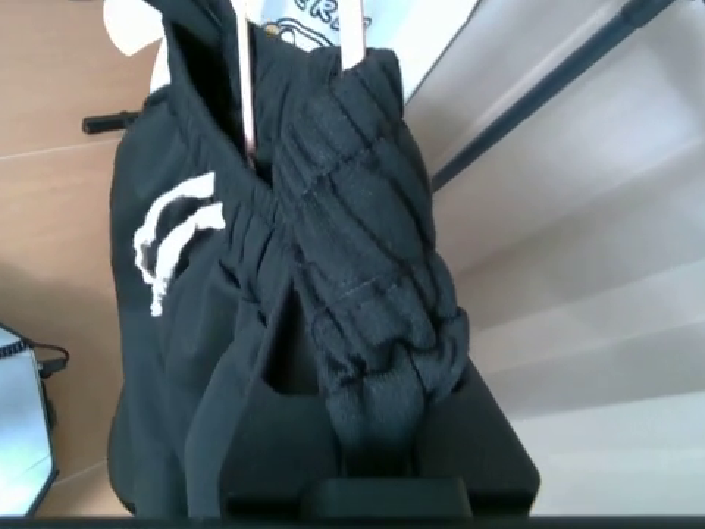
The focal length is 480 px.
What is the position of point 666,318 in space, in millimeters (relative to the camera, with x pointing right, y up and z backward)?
(409, -71, -656)

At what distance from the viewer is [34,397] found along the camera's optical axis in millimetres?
793

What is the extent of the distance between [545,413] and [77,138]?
1294 millimetres

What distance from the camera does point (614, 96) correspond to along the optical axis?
616 millimetres

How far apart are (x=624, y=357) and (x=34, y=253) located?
1221 millimetres

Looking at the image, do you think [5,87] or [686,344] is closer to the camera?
[686,344]

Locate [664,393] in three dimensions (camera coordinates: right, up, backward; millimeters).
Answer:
(426, -177, -686)

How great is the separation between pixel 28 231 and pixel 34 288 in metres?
0.15

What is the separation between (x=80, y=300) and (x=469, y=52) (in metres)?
0.99

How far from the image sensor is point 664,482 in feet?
2.40

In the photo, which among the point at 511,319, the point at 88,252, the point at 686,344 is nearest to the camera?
the point at 686,344

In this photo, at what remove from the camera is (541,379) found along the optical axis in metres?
0.88

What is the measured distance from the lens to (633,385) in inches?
28.56

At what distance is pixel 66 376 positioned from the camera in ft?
3.34

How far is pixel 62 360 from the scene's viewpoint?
2.853 ft

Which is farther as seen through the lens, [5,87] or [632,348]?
[5,87]

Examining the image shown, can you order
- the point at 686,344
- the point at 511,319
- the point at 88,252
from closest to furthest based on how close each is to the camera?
the point at 686,344
the point at 511,319
the point at 88,252

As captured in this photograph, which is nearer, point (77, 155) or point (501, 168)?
point (501, 168)

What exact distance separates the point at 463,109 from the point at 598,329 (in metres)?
0.42

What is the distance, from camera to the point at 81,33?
1.33 m

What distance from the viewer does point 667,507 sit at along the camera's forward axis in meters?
0.74

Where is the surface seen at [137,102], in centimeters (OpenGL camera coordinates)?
(-63.2, 47.5, -133.1)

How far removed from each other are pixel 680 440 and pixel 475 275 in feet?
1.30
